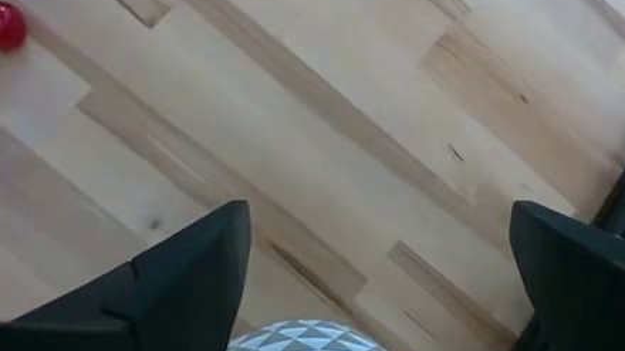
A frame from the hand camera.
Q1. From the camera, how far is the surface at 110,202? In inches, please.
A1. 10.0 in

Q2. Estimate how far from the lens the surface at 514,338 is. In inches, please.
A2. 10.8 in

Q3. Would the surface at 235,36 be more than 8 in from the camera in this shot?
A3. yes

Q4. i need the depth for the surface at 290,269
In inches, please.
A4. 10.3 in

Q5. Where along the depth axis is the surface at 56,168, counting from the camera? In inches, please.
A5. 9.9 in

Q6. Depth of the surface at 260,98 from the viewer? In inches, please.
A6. 10.4 in

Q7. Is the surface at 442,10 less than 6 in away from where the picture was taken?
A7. no

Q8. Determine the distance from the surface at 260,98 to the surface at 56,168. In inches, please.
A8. 4.4 in

